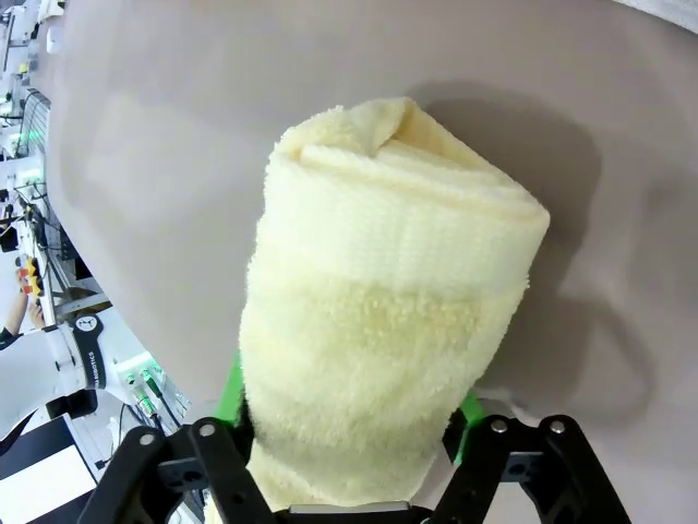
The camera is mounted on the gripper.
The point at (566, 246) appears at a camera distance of 11.6 cm.
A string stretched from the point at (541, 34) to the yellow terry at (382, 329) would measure 10.9 cm.
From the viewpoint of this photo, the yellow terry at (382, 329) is 9.3 cm away.
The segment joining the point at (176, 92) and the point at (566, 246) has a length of 24.9 cm.
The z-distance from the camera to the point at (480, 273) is 9.3 cm.
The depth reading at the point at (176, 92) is 23.3 cm.
